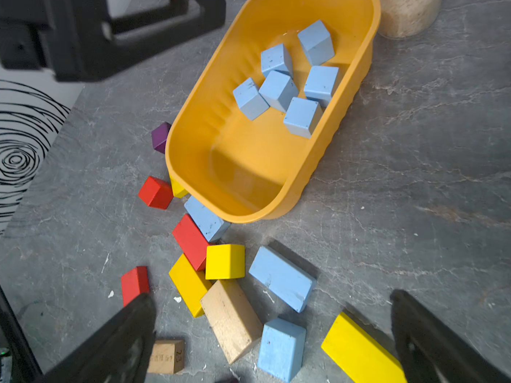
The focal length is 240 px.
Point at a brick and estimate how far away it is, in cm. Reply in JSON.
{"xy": [282, 277], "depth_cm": 22.8}
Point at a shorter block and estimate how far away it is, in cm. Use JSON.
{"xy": [281, 349], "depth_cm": 19.6}
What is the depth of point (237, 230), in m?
0.28
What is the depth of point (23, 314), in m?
0.39
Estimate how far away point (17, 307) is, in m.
0.40
